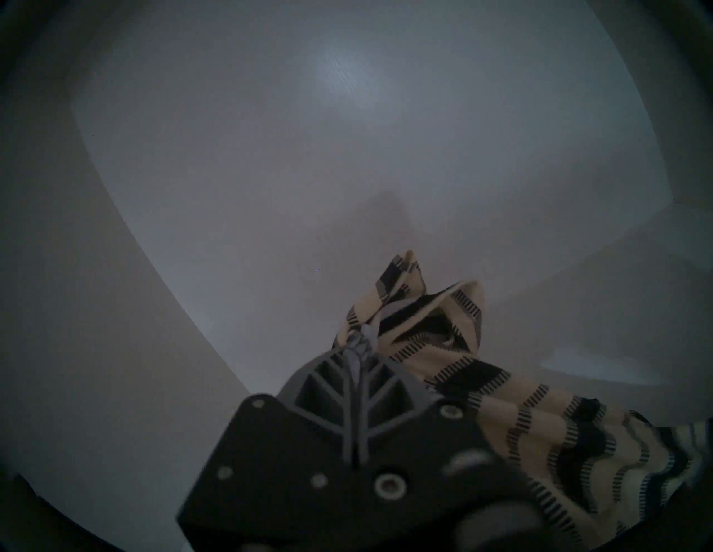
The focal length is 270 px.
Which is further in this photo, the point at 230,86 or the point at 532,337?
the point at 230,86

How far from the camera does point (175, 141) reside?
0.43 meters

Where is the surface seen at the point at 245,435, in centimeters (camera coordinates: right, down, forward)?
(-2.9, 4.2, 6.7)

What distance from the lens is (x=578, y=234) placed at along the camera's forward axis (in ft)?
1.33

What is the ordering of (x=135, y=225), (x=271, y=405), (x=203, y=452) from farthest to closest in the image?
(x=135, y=225) → (x=203, y=452) → (x=271, y=405)

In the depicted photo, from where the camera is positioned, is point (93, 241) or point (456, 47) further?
point (93, 241)

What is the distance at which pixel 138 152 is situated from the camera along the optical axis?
446 millimetres

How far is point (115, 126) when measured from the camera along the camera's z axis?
1.423ft

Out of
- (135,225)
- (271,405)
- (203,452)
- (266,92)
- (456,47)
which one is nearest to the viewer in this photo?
(271,405)

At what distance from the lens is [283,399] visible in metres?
0.09

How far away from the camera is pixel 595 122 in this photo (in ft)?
1.13

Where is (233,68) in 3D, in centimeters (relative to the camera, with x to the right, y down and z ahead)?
(-19.4, -33.2, 38.3)

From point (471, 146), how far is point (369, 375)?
0.40m

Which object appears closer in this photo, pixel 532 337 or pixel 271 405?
pixel 271 405

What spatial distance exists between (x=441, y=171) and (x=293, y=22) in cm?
32.6

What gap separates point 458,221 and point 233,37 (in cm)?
47.3

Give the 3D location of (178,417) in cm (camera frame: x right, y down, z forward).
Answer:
(-31.3, 25.5, 43.3)

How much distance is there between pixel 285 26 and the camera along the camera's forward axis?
354 millimetres

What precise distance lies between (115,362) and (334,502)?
1.694ft

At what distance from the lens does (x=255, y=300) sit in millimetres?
517

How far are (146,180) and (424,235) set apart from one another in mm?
528

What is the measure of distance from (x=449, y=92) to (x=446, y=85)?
11mm

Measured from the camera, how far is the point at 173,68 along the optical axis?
0.39m
